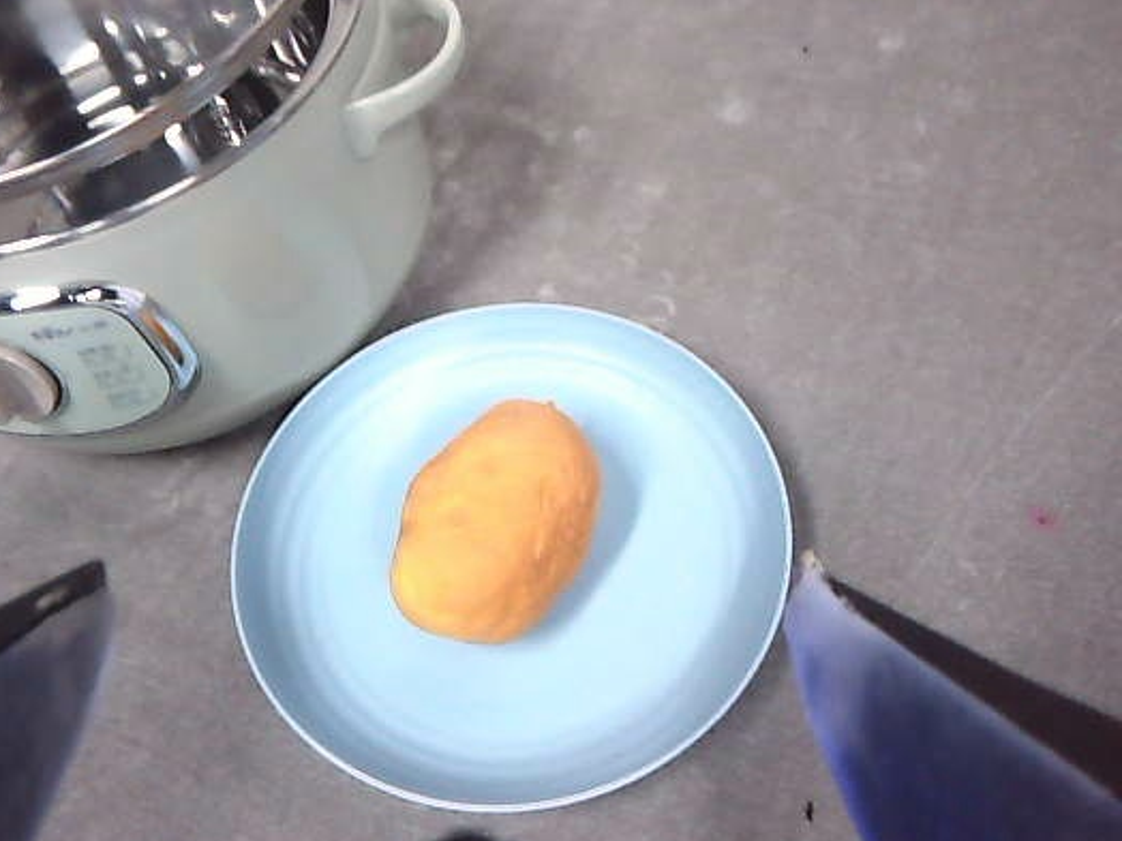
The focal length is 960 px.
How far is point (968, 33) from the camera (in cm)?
48.0
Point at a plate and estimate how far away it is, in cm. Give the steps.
Pixel: (544, 720)
Opposite edges: (232, 557), (789, 557)
Size in the image = 789 - 232 = 557 px
True size ≈ 19.7 cm
Depth = focal length × true size / size in the image = 960 × 19.7 / 557 = 34.0 cm
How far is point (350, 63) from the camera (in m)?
0.345
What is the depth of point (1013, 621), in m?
0.318
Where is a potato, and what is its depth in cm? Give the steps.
Pixel: (502, 510)
Opposite edges: (474, 640), (522, 400)
Size in the image = √((522 - 474)² + (640 - 400)²) = 245 px
True size ≈ 8.5 cm
Depth = focal length × true size / size in the image = 960 × 8.5 / 245 = 33.3 cm
